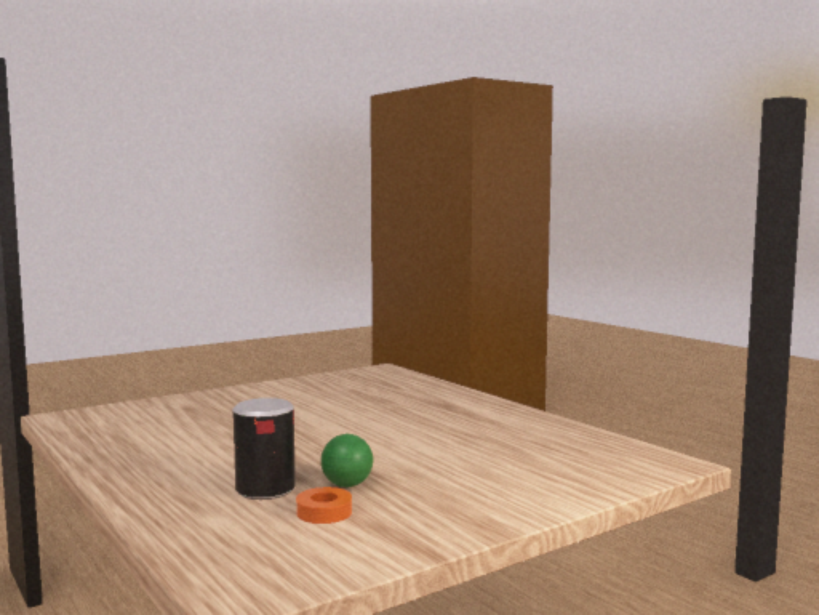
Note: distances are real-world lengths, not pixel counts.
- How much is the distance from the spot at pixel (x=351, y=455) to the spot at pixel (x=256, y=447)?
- around 0.115 m
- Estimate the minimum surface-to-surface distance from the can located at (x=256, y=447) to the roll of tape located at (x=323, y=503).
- around 0.039 m
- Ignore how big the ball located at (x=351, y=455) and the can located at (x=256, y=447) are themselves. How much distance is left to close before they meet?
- around 0.032 m
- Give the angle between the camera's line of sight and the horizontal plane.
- around 8 deg
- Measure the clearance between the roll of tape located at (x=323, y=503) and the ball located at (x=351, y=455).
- around 0.026 m
